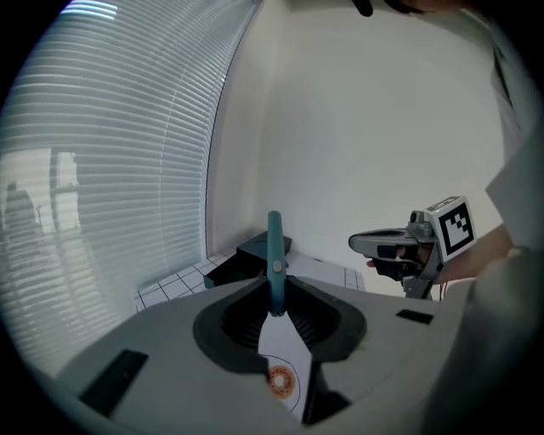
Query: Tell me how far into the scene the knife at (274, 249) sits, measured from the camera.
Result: 0.117 m
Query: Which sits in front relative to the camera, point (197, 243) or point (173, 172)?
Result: point (173, 172)
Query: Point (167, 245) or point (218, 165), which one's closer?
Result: point (167, 245)
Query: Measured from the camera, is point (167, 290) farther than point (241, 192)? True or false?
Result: false
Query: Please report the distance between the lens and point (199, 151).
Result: 0.378 m
